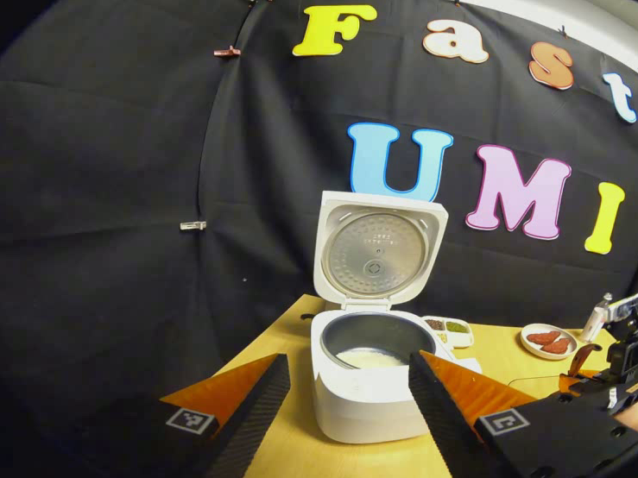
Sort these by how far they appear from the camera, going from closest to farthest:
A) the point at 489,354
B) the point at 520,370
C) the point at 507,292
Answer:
the point at 520,370 → the point at 489,354 → the point at 507,292

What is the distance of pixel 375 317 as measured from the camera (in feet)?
1.73

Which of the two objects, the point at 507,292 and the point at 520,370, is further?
the point at 507,292

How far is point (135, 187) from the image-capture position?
658 millimetres

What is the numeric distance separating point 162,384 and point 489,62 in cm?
174.9

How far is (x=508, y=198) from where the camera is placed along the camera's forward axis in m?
0.71

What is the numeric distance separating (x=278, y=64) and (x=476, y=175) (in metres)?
0.80

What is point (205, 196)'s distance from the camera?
0.91 meters

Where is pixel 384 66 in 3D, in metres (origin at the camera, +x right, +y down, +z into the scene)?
(0.198, -0.635, 0.714)

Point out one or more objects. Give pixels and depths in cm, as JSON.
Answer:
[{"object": "white rice cooker", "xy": [373, 399], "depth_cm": 26.9}]

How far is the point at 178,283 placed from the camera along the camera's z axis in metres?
0.87

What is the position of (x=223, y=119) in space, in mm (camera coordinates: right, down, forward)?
(-351, -476, 857)

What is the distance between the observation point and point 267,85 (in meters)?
0.81

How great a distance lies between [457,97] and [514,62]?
0.30 meters

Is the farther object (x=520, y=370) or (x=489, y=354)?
(x=489, y=354)

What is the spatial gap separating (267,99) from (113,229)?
67.6 centimetres

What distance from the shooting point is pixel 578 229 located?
0.64 metres

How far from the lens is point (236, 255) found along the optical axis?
977mm
